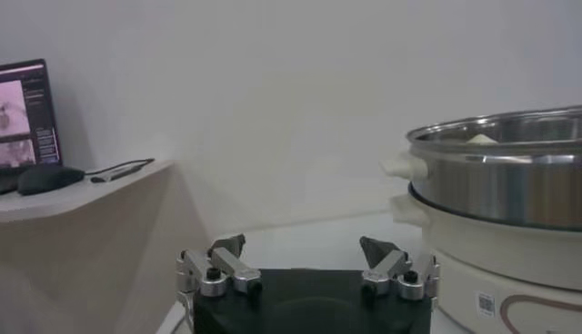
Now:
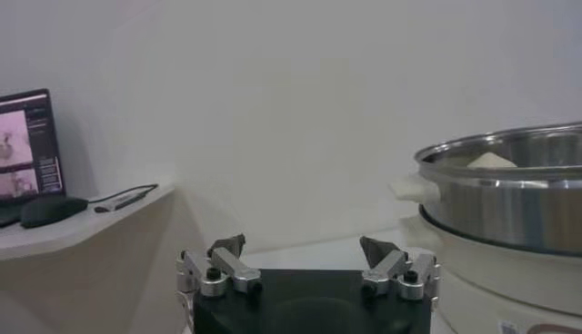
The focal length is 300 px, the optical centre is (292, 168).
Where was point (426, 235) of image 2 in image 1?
[413, 211]
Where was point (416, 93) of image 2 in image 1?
[415, 76]
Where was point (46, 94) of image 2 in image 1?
[43, 65]
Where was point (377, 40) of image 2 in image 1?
[378, 20]
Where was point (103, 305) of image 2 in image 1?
[100, 276]
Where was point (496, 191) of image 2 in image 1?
[482, 167]
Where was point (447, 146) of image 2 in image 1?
[440, 128]
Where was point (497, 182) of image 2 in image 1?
[484, 158]
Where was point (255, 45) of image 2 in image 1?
[254, 22]
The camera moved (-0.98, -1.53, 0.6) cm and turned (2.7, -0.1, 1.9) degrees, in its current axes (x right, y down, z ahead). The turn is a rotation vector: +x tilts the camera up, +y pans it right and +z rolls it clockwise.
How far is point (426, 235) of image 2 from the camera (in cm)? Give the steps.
Match in image 1: (413, 211)
Lens distortion: small
With the camera's turn undone = (413, 211) rotated by (-2.7, 0.1, -1.9) degrees = (416, 221)
Parallax in y = 221 - 235 = -14 px
Pixels from centre = 221 - 168 = 53 px
Depth = (focal length · move down - pixels from centre · move ahead) / parallax = (300 · (-1.53) - 53 · 0.6) / (-14) = (-459 - 31.8) / (-14) = -490.8 / (-14) = 35.1 cm
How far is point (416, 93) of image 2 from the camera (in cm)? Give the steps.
Match in image 1: (415, 76)
Lens distortion: small
With the camera's turn undone = (415, 76) rotated by (-2.7, 0.1, -1.9) degrees = (411, 87)
Parallax in y = 87 - 93 = -6 px, too small to triangulate
Estimated depth ≈ 67.9 cm
